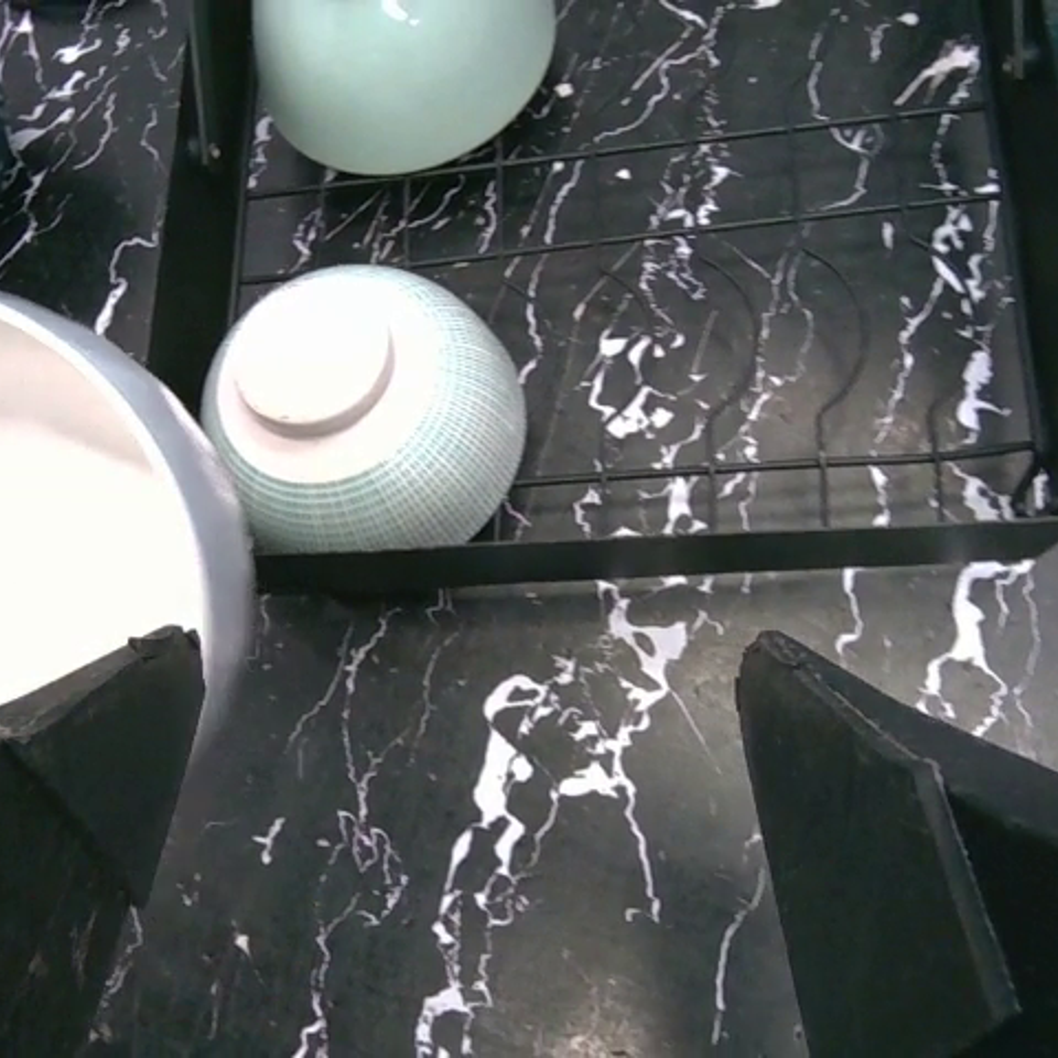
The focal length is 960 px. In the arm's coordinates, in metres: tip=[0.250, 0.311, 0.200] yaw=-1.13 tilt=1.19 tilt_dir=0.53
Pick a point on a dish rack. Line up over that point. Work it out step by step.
Dish rack: pixel (761, 241)
Where the gripper would land: (602, 749)
Offset right in the image ≈ 0.068 m
Offset up in the image ≈ 0.184 m
Image right, in the arm's axes = (cos(yaw), sin(yaw)) = (cos(-1.13), sin(-1.13)) = (0.427, -0.904)
Image up, in the arm's axes = (-sin(yaw), cos(yaw)) = (0.904, 0.427)
Move = offset right × image right + offset up × image up = 0.068 × (0.427, -0.904) + 0.184 × (0.904, 0.427) = (0.195, 0.017) m
New position = tip + move = (0.250, 0.311) + (0.195, 0.017) = (0.445, 0.328) m
Distance to move = √(0.195² + 0.017²) = 0.196 m
Lined up before moving (within 0.02 m)? 0.196 ≥ 0.02, so no
